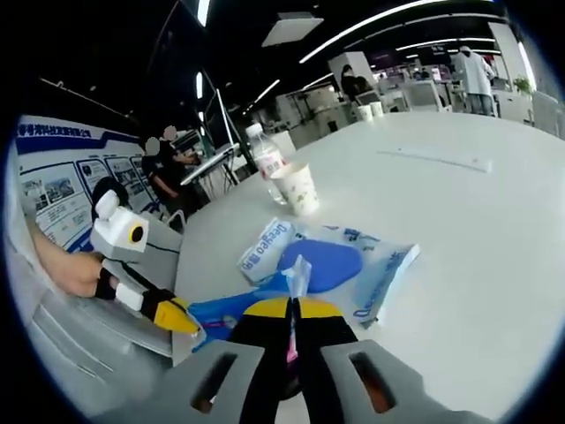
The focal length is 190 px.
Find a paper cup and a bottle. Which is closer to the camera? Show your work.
Paper cup: at (293, 181), depth ≈ 29.0 cm
Bottle: at (266, 154), depth ≈ 34.4 cm
Comparison: 29.0 < 34.4
Closer to the camera: paper cup
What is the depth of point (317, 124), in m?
4.615
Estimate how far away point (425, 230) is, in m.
0.183
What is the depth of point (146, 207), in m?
2.516
